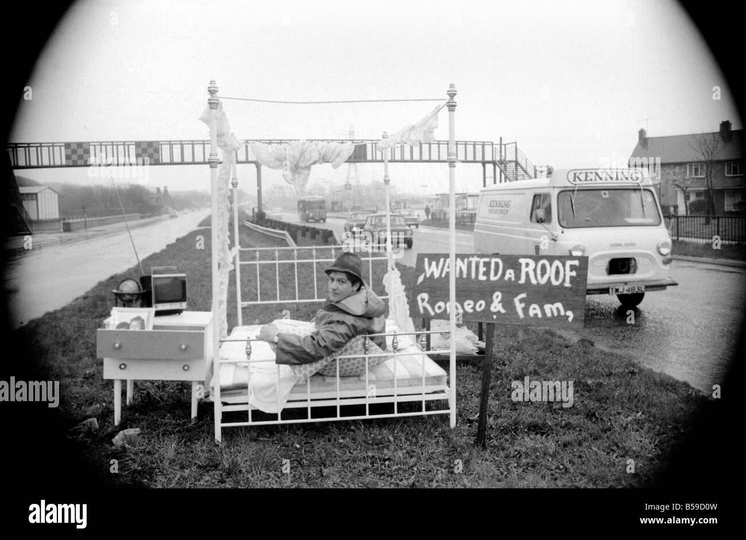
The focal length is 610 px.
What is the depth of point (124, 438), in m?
4.449
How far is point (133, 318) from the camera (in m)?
4.688
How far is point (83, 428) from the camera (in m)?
4.625
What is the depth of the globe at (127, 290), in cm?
508.6
